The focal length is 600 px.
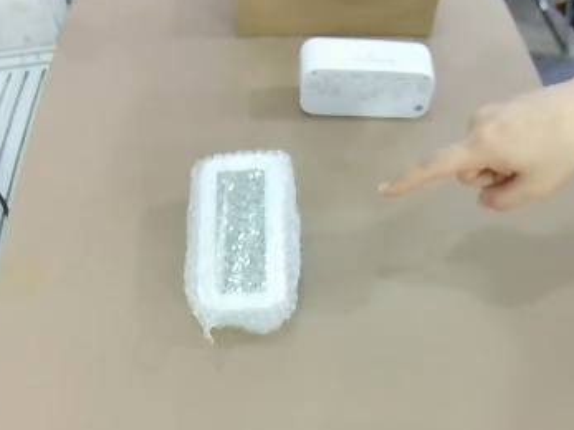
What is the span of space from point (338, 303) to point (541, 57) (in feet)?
6.59

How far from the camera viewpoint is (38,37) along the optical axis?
6.267ft

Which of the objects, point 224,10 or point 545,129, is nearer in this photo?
point 545,129

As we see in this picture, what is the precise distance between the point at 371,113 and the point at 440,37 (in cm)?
18.7

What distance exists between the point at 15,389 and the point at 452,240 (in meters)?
0.42

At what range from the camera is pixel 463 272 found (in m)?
0.54

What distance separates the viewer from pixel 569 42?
2223 millimetres

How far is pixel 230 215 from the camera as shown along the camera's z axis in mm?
487

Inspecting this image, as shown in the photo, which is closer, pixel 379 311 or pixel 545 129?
pixel 545 129

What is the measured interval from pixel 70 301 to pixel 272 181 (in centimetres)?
20.8

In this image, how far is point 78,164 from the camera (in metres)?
0.60

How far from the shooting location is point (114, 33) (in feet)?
2.38

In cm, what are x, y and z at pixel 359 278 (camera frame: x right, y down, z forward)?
(6.4, 5.6, 52.9)

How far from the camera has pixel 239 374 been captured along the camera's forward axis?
0.47 meters

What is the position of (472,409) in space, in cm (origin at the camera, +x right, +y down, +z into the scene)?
(15.2, 15.7, 45.9)

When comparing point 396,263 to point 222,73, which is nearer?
point 396,263

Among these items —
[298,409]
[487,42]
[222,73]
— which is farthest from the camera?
[487,42]

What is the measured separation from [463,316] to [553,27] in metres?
2.19

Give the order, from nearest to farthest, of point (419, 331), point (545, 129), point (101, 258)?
1. point (545, 129)
2. point (419, 331)
3. point (101, 258)

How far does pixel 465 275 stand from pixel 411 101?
197mm

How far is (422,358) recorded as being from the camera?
1.593 ft

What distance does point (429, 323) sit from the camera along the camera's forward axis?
504 millimetres

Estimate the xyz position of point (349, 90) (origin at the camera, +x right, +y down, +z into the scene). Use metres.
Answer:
(0.063, -0.129, 0.610)
